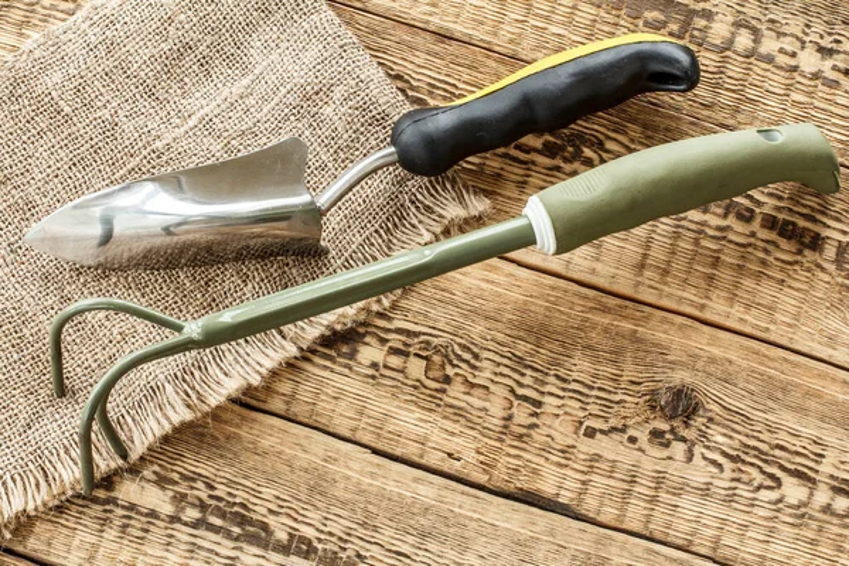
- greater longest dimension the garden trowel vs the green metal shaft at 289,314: the garden trowel
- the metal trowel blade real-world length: 12.2 cm
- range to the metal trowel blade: 58.4 cm
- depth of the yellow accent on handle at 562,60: 59.6 cm
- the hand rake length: 33.1 cm
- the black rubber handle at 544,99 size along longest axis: 13.2 cm
